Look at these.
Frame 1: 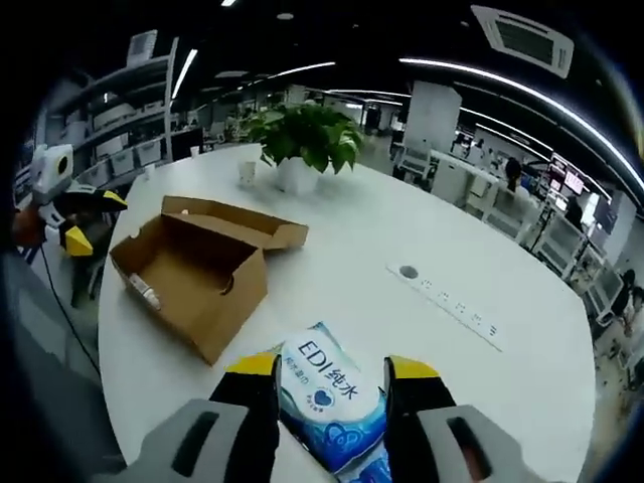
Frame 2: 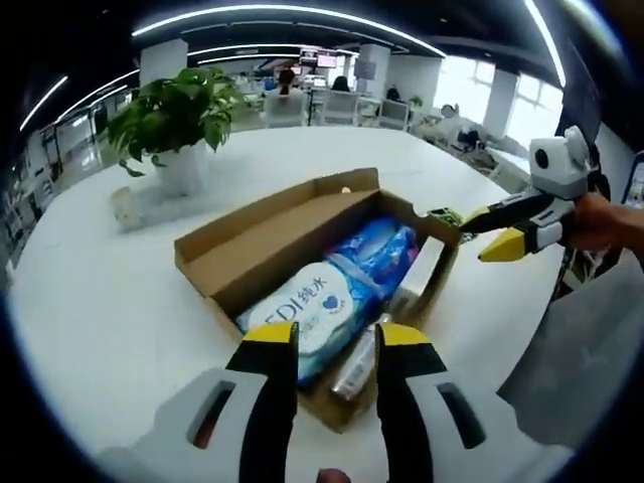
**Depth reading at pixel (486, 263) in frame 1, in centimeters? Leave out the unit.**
48.1

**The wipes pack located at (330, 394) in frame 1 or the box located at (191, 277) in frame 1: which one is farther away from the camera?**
box

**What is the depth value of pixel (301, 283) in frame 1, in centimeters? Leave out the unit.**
36.0

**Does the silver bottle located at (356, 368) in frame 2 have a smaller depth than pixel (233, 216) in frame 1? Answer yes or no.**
yes

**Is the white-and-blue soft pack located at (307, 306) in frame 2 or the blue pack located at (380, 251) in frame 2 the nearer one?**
white-and-blue soft pack

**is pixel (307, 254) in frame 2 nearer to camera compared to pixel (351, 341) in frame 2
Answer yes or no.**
no

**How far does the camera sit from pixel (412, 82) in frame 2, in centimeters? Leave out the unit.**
481.1

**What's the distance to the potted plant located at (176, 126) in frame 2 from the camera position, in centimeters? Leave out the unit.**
30.1

